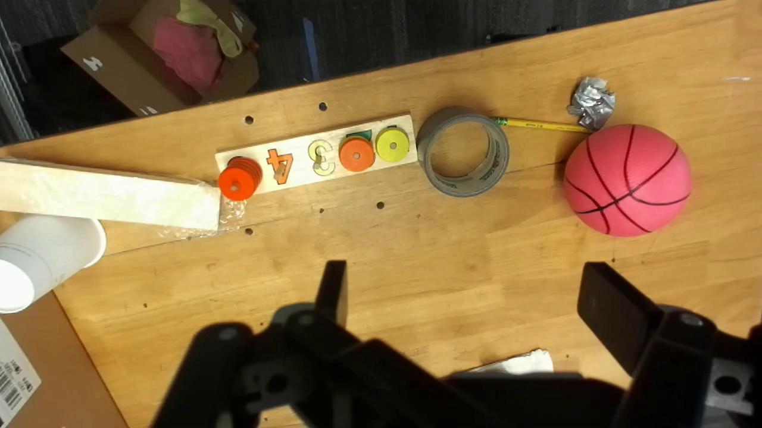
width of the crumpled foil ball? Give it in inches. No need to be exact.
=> 2 inches
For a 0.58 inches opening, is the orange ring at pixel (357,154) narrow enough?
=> no
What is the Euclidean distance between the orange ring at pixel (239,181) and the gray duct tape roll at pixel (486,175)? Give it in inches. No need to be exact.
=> 10 inches
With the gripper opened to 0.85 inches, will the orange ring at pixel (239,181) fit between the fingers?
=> no
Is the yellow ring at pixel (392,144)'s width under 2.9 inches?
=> yes
